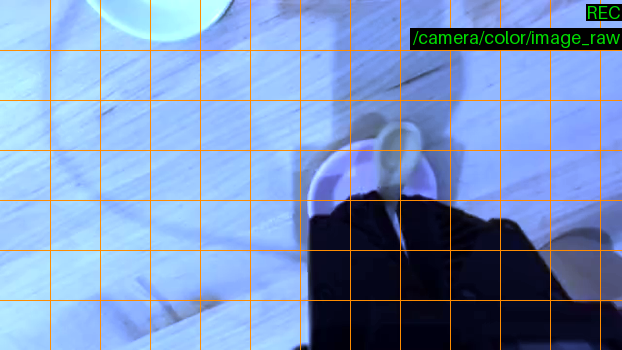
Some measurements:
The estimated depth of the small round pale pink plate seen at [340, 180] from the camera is twenty-two centimetres.
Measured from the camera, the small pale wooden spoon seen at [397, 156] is twenty centimetres away.
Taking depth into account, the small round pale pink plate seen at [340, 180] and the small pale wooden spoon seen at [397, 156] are four centimetres apart.
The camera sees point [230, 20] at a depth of eighteen centimetres.
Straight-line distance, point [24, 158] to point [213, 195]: eleven centimetres.
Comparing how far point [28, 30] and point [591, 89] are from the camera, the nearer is point [28, 30].
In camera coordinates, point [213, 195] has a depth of twenty-two centimetres.
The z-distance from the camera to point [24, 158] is twenty centimetres.
